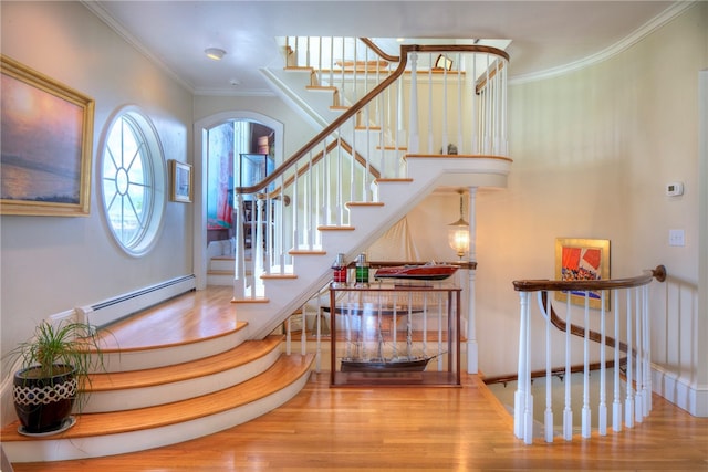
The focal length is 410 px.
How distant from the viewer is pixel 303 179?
4969 millimetres

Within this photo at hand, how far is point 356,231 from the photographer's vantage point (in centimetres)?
348

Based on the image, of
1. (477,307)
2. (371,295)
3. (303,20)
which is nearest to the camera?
(303,20)

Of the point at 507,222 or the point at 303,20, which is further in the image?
the point at 507,222

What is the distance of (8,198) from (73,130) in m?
0.76

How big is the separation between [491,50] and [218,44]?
244cm

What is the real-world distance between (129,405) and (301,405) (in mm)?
1115

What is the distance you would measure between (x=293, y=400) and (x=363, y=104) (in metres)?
2.39

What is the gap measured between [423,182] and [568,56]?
2089 millimetres

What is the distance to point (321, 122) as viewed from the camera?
459 centimetres

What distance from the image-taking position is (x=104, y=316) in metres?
3.36

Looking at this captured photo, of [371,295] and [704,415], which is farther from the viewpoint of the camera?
[371,295]

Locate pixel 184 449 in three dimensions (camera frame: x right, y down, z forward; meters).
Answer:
(-1.00, 1.26, 2.43)

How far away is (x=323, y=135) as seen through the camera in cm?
339

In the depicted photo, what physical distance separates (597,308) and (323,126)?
3526 millimetres

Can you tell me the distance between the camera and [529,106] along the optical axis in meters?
4.61

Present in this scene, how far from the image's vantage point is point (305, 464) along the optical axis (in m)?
2.28

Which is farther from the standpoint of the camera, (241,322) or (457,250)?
(457,250)

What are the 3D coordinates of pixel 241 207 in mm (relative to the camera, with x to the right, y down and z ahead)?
(-952, -244, 3496)

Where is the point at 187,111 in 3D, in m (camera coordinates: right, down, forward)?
(-2.05, -1.54, 5.09)

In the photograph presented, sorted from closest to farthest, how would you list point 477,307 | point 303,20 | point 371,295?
1. point 303,20
2. point 371,295
3. point 477,307

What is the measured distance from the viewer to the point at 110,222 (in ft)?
11.5

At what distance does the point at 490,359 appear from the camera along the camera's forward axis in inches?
189
